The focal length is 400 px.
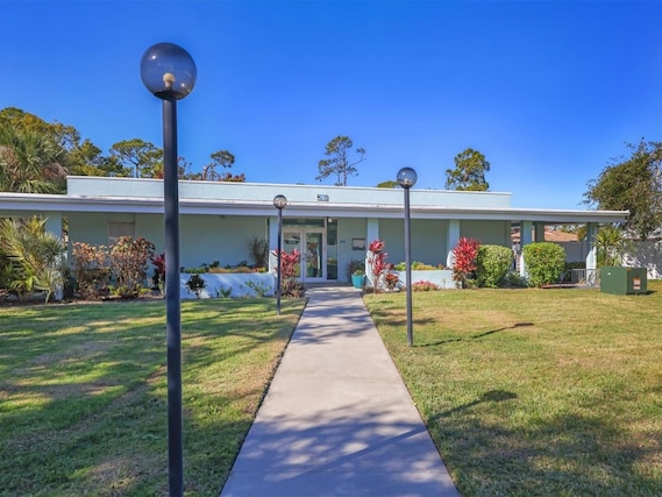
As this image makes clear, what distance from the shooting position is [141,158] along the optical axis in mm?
36267

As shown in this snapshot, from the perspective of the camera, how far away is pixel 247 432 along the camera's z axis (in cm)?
342

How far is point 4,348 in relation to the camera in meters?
6.40

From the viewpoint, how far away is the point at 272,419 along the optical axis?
3.72 metres

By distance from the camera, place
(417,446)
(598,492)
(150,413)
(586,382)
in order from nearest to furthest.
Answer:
(598,492), (417,446), (150,413), (586,382)

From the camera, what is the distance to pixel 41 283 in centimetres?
1124

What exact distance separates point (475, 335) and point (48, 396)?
640cm

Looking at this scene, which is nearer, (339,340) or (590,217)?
(339,340)

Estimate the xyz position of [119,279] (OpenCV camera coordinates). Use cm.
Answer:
(-636, 94, 1206)

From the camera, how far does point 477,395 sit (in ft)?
14.1

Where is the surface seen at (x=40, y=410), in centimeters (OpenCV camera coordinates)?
(-285, 158, 393)

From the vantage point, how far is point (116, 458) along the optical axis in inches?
117

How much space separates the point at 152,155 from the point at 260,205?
89.2 feet

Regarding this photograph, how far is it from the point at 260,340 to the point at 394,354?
232 cm

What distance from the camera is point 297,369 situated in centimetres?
530

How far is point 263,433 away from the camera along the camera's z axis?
3414 millimetres

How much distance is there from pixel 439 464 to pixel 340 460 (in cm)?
72

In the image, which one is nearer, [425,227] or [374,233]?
[374,233]

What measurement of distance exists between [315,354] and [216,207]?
8.59m

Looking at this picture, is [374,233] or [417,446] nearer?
[417,446]

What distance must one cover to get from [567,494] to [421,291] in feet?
37.3

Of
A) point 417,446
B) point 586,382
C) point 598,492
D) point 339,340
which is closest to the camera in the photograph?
point 598,492

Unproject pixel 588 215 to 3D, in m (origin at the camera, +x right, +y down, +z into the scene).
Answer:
(10.16, -1.29, 15.94)
